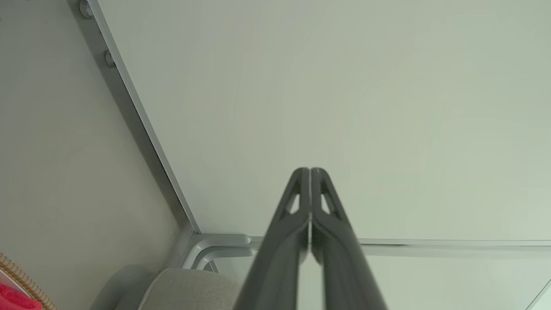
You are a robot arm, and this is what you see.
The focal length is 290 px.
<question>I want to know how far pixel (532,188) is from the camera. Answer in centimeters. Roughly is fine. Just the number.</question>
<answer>61</answer>
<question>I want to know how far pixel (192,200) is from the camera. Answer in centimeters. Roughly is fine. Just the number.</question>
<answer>84</answer>
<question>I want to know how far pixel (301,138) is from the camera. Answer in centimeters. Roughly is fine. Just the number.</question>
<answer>65</answer>
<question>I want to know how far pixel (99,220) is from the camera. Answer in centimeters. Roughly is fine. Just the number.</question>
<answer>65</answer>
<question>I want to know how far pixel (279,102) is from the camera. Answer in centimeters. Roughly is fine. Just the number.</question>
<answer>61</answer>
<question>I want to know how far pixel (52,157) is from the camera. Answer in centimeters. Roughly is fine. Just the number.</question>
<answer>55</answer>
